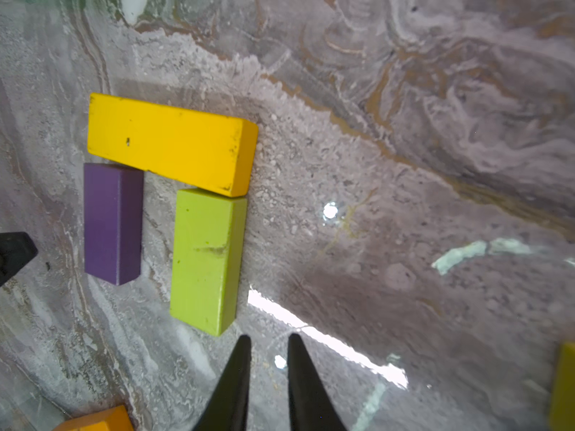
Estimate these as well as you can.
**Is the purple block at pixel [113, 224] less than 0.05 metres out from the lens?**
no

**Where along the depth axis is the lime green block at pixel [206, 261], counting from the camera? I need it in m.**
around 0.106 metres

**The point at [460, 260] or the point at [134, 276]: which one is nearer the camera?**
the point at [460, 260]

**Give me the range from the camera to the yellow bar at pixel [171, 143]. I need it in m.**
around 0.104 metres

